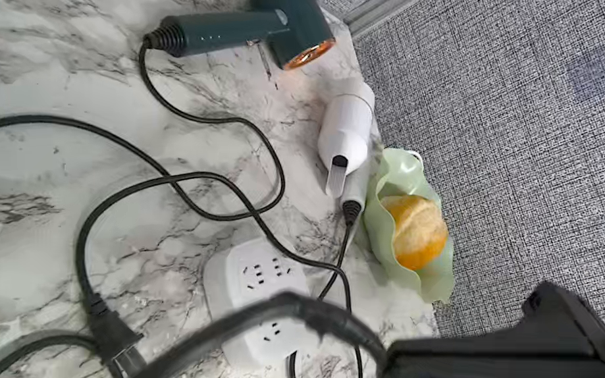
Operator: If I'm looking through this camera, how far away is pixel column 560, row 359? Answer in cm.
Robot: Around 14.1 centimetres.
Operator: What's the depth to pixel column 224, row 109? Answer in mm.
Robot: About 457 millimetres.
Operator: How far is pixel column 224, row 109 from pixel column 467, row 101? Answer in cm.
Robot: approx 47.4 centimetres
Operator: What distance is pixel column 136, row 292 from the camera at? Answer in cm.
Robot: The camera is 32.1 centimetres from pixel column 136, row 292.
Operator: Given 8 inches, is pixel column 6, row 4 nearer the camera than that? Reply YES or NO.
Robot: NO
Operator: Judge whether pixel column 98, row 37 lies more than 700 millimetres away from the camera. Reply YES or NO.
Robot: NO
